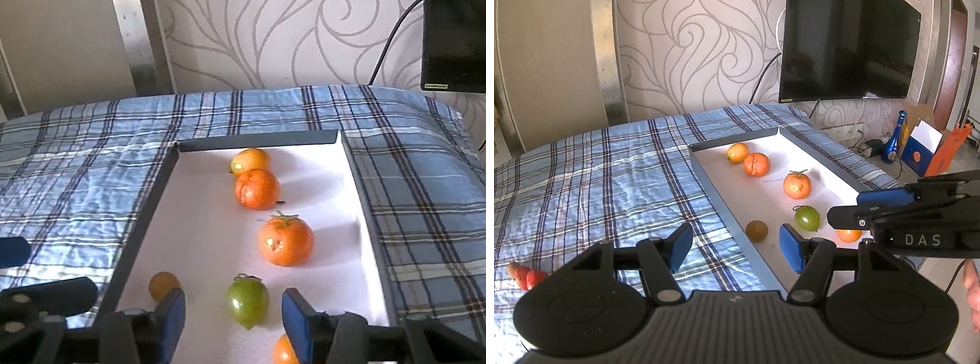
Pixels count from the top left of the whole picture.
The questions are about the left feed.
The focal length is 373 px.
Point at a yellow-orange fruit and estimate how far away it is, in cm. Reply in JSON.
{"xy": [250, 160], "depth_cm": 35.2}
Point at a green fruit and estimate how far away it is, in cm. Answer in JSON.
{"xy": [247, 301], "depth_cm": 22.2}
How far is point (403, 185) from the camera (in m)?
0.332
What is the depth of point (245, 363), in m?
0.210
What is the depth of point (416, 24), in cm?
53.9
